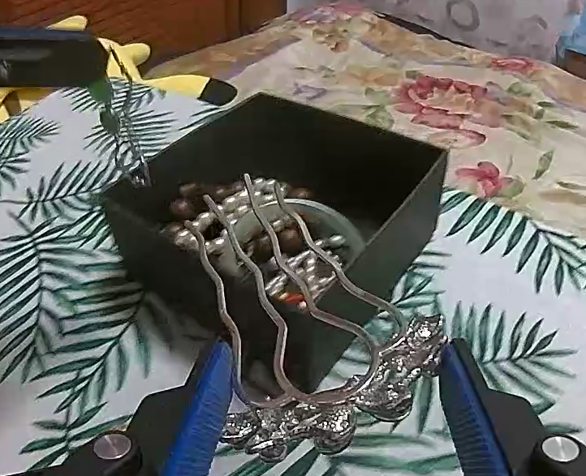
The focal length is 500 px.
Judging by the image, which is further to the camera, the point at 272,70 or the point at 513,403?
the point at 272,70

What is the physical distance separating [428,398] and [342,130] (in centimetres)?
15.3

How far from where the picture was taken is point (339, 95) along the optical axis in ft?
3.51

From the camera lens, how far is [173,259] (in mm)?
213

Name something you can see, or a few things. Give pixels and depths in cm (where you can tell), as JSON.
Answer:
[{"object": "pendant", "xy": [109, 113]}, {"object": "silver hair comb", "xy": [329, 410], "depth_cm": 11.8}, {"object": "box", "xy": [404, 199]}]

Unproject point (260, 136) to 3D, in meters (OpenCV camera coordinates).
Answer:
(-0.021, -0.064, 0.311)

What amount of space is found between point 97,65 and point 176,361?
0.14 meters

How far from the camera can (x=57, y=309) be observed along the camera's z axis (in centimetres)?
25.4

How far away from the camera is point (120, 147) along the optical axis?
1.206ft

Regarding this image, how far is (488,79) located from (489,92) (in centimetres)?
7.9

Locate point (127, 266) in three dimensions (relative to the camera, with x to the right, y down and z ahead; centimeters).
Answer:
(-9.1, 1.6, 26.3)

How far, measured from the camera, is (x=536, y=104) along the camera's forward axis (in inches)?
40.78

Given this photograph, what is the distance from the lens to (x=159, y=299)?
0.26m

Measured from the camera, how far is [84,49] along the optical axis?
6.07 inches

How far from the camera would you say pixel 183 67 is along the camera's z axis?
104.8 centimetres

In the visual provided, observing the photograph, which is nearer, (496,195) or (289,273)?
(289,273)

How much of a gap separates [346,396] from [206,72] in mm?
1031
